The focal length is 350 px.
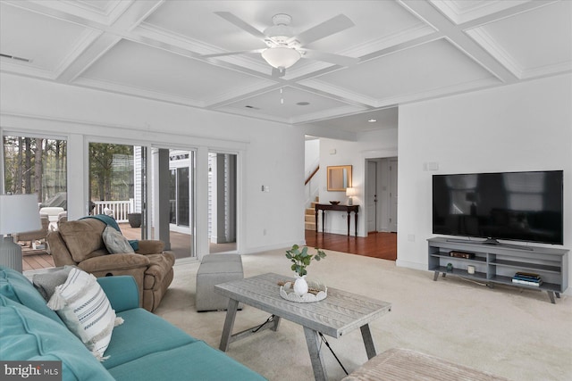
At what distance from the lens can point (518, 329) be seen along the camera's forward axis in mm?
3062

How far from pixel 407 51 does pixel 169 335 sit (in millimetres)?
3368

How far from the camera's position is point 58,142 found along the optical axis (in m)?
4.53

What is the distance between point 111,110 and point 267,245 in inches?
144

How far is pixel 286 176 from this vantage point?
718 cm

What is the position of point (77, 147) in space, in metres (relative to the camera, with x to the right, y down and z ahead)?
(-2.78, -0.57, 4.59)

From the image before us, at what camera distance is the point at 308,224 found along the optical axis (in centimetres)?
1012

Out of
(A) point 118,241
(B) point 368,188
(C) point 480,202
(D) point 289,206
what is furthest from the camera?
(B) point 368,188

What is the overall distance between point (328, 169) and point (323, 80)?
16.6ft

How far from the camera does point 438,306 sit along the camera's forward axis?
3.64 m

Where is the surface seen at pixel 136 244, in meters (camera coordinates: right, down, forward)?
(-1.85, 0.67, 4.27)

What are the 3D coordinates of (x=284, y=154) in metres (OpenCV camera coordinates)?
(-0.03, -0.74, 7.11)

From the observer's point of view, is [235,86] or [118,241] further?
[235,86]

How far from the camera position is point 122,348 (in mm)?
1702

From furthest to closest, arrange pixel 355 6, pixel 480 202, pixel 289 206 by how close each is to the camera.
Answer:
pixel 289 206 > pixel 480 202 > pixel 355 6

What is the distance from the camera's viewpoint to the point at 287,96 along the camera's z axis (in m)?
5.30

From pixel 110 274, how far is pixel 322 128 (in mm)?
5560

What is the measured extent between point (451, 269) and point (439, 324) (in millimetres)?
1648

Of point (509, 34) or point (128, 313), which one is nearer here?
point (128, 313)

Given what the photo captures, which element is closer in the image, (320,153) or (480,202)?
(480,202)

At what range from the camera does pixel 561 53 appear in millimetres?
3609

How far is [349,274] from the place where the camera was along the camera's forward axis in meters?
4.98

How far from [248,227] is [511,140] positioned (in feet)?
14.4
